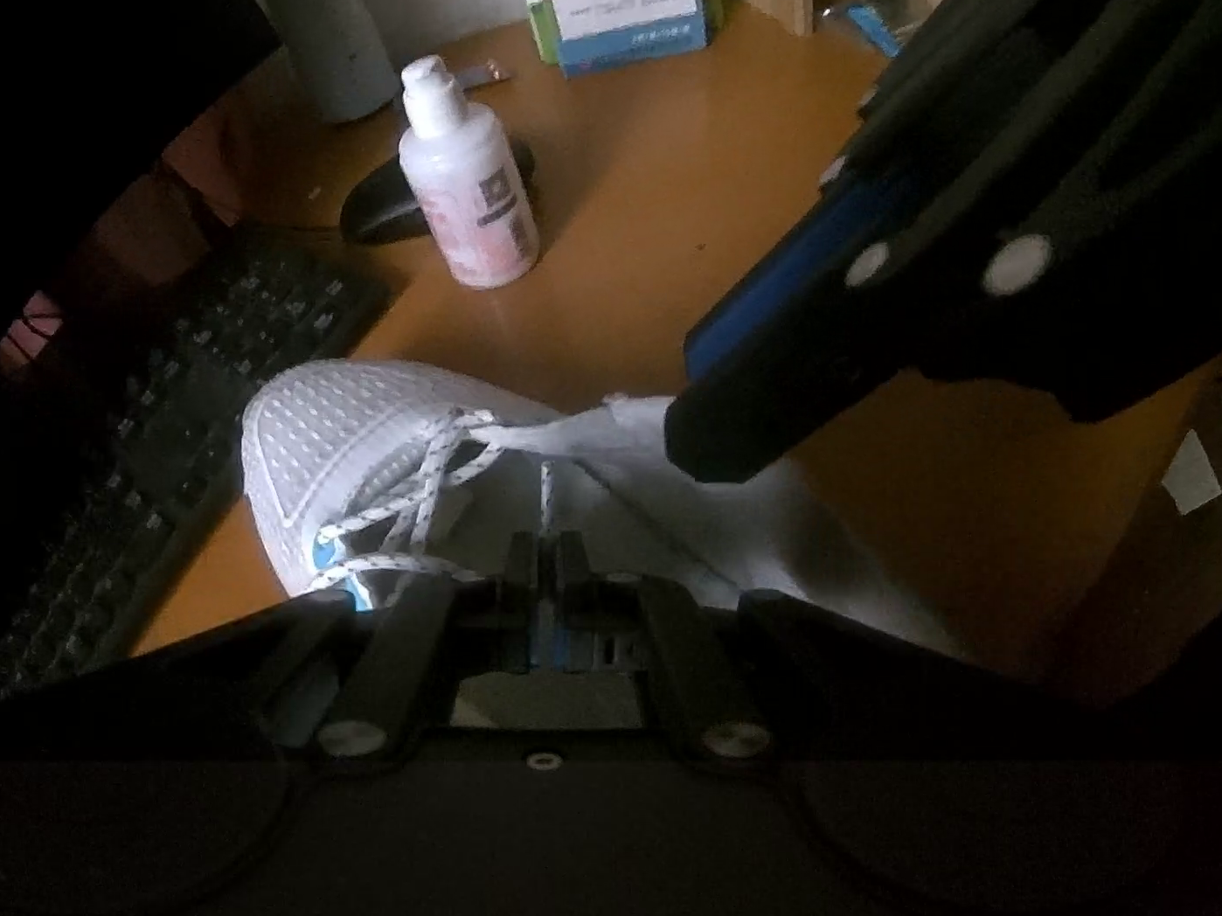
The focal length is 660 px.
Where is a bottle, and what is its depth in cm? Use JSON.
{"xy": [455, 156], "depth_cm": 23.9}
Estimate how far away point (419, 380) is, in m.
0.202
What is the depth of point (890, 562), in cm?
18.6
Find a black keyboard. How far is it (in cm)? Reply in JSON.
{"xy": [267, 310], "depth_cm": 29.7}
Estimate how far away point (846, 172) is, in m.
0.101
